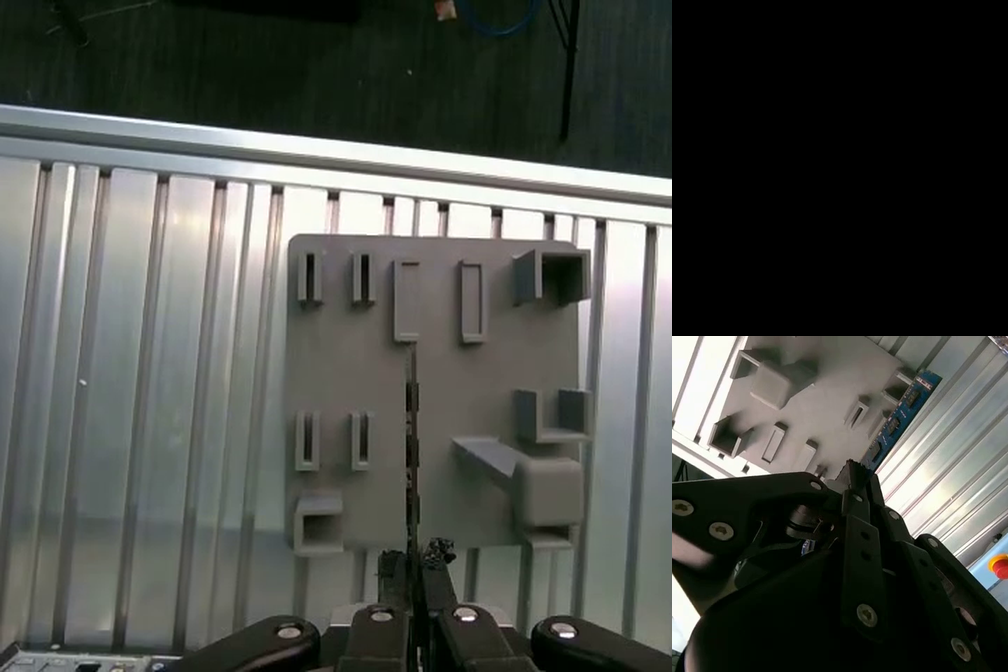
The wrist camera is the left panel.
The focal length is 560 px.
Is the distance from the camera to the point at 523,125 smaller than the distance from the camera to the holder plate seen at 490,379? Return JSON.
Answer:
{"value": false}
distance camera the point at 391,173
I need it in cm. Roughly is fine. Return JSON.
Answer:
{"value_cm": 40}
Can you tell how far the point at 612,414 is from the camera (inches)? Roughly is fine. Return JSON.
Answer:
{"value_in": 15}
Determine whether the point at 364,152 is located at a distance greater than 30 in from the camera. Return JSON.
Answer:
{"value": false}
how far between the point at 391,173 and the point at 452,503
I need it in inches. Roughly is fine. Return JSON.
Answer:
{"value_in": 9}
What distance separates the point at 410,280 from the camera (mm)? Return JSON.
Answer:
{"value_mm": 376}
